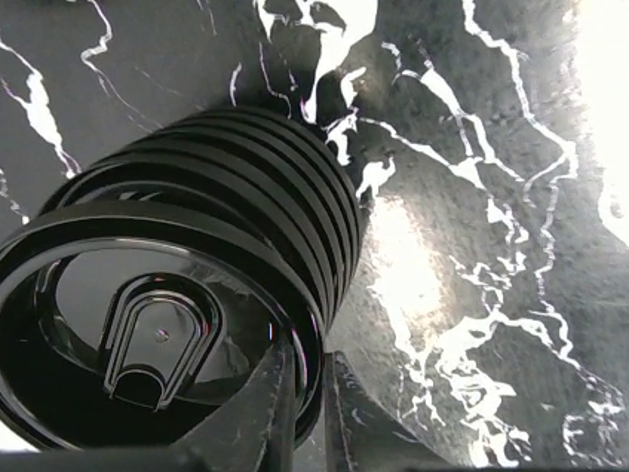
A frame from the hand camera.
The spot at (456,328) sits 24.0 cm from the camera.
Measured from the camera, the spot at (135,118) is 23.3 cm away.
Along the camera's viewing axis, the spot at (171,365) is 15.4 cm out.
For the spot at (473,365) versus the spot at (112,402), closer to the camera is the spot at (112,402).
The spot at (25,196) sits 25.5 cm from the camera.
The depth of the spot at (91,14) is 22.1 cm.
